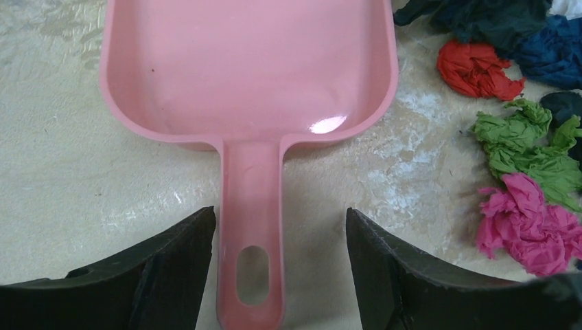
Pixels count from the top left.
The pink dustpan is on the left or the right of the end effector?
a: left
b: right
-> a
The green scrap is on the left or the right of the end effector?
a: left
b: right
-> b
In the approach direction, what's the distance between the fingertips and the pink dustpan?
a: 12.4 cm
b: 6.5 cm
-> b
